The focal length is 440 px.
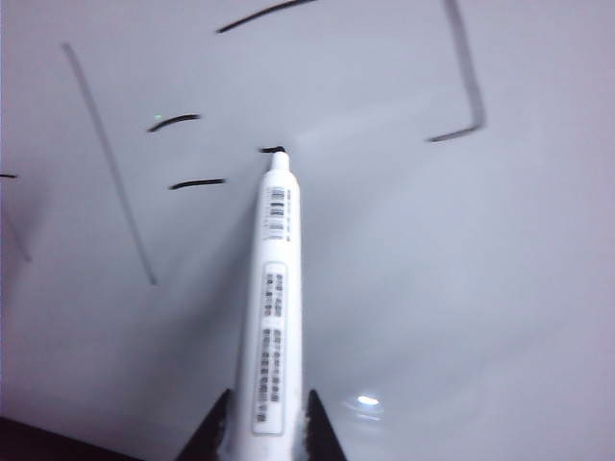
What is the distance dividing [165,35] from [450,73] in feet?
0.336

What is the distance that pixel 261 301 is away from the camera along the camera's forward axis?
0.348 feet

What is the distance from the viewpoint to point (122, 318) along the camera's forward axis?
11.06 inches

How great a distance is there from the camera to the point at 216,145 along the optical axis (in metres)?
0.181

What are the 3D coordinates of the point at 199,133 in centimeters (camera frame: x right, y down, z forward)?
(-4.7, -3.9, 18.1)

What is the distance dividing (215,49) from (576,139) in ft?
0.409

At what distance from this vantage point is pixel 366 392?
9.54 inches

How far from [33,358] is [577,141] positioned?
1.346 ft

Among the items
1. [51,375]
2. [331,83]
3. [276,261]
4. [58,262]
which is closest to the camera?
[276,261]

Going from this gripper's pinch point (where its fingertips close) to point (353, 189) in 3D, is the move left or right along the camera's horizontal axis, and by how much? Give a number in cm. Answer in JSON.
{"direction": "right", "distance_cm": 2.5}

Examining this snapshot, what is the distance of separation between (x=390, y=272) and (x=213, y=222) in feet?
0.280

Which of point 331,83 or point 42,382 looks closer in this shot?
point 331,83

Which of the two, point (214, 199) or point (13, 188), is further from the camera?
point (13, 188)

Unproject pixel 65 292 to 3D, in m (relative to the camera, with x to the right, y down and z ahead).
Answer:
(-0.161, 0.041, 0.286)

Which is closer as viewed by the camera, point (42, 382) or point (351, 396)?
point (351, 396)

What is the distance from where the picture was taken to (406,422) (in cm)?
24.6

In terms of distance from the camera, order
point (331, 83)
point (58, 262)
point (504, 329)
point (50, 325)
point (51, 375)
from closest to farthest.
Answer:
point (331, 83), point (504, 329), point (58, 262), point (50, 325), point (51, 375)

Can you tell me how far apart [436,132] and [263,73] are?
6.5 centimetres

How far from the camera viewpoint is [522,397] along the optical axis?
0.207 m

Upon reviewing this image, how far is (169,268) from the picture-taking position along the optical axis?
237 mm

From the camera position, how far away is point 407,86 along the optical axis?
0.144 metres

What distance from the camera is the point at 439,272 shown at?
0.594ft

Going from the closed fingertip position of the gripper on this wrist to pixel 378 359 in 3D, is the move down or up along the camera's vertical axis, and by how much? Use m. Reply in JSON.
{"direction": "down", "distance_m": 0.030}

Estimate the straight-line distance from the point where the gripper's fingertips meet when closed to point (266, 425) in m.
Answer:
0.012

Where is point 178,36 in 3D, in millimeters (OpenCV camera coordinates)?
(-49, -70, 160)

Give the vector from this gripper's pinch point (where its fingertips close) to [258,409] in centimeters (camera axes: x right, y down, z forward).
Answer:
(-0.2, -0.2, -0.9)

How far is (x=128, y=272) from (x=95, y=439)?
0.869 feet
